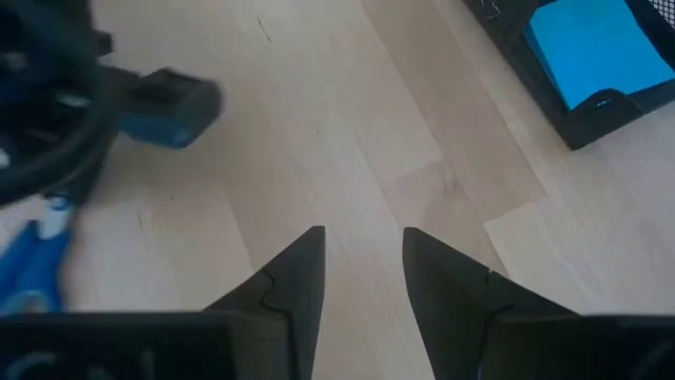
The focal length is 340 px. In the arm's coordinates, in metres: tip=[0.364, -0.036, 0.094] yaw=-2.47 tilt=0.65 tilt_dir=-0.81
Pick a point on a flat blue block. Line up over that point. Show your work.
Flat blue block: at (591, 48)
Spot straight below the gripper: (365, 268)
Error right in the image ≈ 0.151 m
Error up in the image ≈ 0.140 m
Image right, in the arm's axes = (cos(yaw), sin(yaw)) = (cos(-2.47), sin(-2.47)) = (-0.783, -0.622)
Image up, in the arm's axes = (-sin(yaw), cos(yaw)) = (0.622, -0.783)
Move = error right × image right + error up × image up = 0.151 × (-0.783, -0.622) + 0.140 × (0.622, -0.783) = (-0.031, -0.204) m
New position = tip + move = (0.364, -0.036) + (-0.031, -0.204) = (0.333, -0.240) m
Length of the move = √((-0.031)² + (-0.204)²) = 0.206 m
Lined up already (within 0.02 m)? 0.206 ≥ 0.02, so no
